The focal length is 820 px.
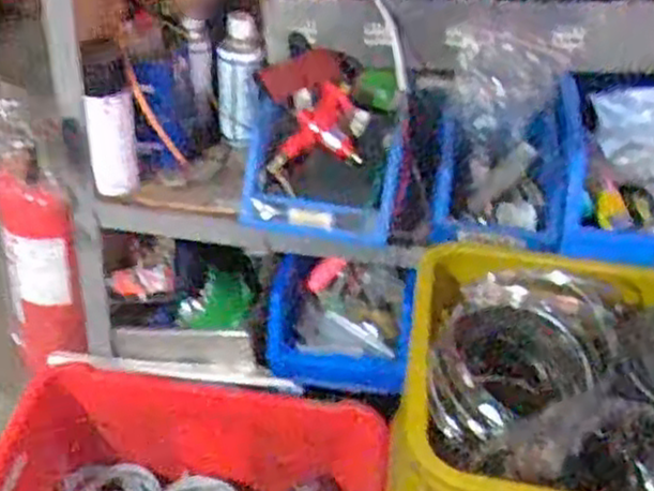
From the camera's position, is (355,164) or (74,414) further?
(74,414)

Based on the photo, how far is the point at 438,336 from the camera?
0.94 m

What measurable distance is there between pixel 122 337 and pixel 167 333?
7.4cm

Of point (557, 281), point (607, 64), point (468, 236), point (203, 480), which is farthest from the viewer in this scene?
point (203, 480)

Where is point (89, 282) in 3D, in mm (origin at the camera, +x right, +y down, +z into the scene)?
(-382, 59, 1300)

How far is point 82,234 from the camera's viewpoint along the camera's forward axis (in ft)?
4.08

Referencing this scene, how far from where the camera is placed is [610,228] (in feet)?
3.56

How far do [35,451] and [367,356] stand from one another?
1.873 ft

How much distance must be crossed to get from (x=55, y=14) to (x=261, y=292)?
541 millimetres

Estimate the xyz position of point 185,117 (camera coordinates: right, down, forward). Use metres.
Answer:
(-0.218, -0.197, 1.251)

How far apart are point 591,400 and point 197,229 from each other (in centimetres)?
64.0

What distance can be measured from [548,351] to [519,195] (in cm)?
24.0

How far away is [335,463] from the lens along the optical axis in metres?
1.29

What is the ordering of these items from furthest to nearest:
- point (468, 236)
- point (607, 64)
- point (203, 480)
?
point (203, 480)
point (607, 64)
point (468, 236)

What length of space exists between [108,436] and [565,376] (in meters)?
0.77

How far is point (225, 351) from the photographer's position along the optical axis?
4.435ft

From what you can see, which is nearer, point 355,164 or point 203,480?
point 355,164

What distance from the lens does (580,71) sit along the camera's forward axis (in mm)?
1207

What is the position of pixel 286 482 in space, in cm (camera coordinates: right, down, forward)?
(-6.6, 38.4, 132.3)

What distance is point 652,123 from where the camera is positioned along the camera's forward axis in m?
1.11

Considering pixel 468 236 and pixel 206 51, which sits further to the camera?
pixel 206 51

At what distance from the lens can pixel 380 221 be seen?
1081 mm

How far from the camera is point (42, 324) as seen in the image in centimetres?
135.8
